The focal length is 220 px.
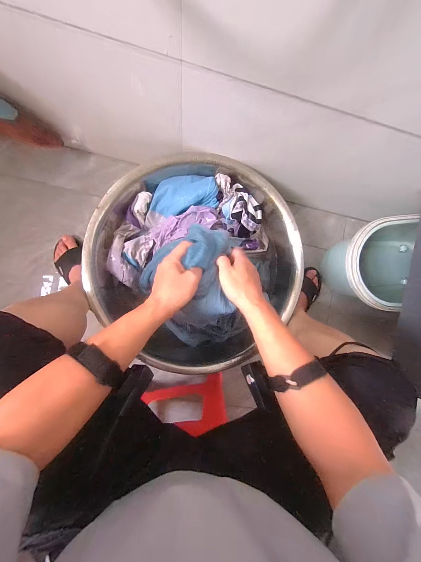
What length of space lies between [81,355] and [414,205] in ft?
2.71

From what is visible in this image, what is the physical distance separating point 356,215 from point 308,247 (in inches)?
6.72

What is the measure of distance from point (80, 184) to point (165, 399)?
0.74 metres

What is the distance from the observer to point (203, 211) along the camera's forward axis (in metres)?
0.59

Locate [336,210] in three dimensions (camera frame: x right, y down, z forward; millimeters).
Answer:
(421, -236, 737)

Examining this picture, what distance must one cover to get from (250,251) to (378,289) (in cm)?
63.2

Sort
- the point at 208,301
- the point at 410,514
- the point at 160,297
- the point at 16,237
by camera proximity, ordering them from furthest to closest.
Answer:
the point at 16,237 > the point at 208,301 > the point at 160,297 > the point at 410,514

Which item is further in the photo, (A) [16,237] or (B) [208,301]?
(A) [16,237]

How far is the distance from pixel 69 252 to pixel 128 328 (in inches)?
21.05

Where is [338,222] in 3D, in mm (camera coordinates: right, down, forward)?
(463, -211, 799)

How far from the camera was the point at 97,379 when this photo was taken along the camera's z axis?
264 millimetres

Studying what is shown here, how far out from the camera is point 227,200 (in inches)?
23.55

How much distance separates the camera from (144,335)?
30.9 cm

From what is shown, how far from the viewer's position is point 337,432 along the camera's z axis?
0.847 ft

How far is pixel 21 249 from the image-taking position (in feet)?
2.26

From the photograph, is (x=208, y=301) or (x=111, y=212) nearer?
(x=208, y=301)

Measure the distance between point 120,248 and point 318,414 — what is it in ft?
1.83

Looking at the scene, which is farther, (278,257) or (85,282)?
(278,257)

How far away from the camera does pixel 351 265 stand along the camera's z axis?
23.06 inches

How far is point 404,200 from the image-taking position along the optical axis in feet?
2.00

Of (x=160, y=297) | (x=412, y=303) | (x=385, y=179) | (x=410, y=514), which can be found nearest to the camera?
(x=410, y=514)

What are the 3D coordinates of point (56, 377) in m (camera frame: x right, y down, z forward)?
(-0.172, 0.107, 0.246)

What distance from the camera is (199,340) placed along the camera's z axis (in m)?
0.68
